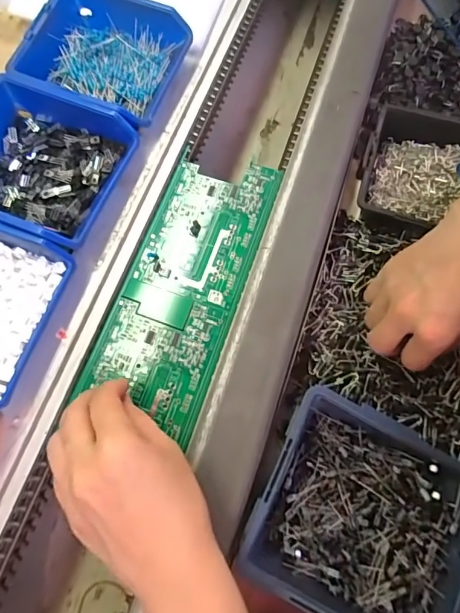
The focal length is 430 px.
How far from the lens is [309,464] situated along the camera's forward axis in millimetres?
357

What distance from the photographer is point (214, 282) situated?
362 millimetres

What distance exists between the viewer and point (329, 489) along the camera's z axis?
0.351m

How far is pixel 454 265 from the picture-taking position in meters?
0.289

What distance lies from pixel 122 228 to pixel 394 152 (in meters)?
0.261

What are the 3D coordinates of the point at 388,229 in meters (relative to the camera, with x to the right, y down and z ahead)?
(0.147, -0.077, 0.391)

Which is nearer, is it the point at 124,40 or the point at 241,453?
the point at 241,453

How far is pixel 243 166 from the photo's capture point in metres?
0.488

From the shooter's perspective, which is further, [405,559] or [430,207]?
[430,207]

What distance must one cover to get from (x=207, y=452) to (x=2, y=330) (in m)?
0.174

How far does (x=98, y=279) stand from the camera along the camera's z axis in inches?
13.99

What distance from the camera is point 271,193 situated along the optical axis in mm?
369

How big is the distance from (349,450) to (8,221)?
0.301m

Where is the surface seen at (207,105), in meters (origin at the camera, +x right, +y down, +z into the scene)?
(-0.022, -0.202, 0.391)

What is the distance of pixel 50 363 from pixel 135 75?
26.1 centimetres

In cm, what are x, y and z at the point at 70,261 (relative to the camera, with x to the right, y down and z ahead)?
(-12.2, -4.1, 33.6)

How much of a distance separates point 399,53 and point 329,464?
39.9 centimetres

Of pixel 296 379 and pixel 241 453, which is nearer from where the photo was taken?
pixel 241 453

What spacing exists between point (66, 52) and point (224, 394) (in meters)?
0.337

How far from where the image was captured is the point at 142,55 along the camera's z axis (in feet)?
1.207

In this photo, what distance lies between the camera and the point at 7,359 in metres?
0.327
